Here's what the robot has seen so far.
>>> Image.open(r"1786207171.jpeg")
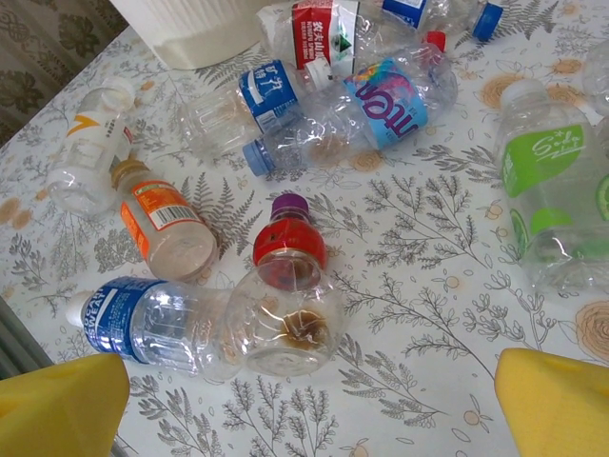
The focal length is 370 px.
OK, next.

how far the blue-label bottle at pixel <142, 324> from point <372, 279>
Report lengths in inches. 7
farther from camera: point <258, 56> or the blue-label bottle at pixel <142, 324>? point <258, 56>
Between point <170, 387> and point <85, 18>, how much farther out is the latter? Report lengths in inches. 14
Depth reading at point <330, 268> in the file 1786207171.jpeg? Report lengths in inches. 12
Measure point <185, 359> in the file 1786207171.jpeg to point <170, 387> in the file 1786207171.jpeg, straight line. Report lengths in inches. 3
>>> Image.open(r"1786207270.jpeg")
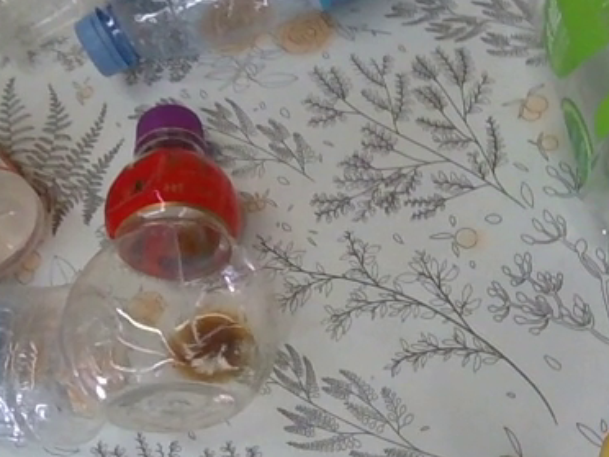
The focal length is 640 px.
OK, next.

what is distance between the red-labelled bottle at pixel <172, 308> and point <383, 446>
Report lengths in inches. 4
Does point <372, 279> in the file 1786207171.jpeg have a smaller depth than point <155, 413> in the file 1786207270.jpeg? no
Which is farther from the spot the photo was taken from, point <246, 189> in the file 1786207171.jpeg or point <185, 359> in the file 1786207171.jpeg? point <246, 189> in the file 1786207171.jpeg
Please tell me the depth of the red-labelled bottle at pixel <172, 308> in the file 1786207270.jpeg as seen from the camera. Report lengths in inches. 9
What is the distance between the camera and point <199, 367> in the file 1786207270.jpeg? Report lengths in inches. 8
